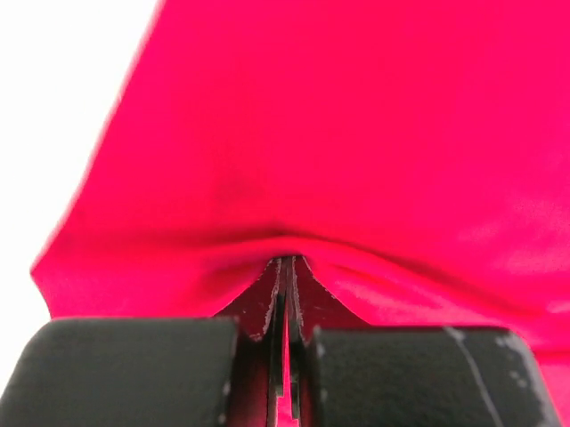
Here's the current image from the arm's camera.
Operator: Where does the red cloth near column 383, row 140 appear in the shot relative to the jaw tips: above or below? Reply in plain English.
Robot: In the shot, the red cloth near column 383, row 140 is above the jaw tips.
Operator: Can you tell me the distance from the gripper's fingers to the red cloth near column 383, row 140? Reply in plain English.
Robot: The red cloth near column 383, row 140 sits 6.2 cm from the gripper's fingertips.
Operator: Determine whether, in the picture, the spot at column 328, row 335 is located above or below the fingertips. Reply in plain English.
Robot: In the picture, the spot at column 328, row 335 is below the fingertips.
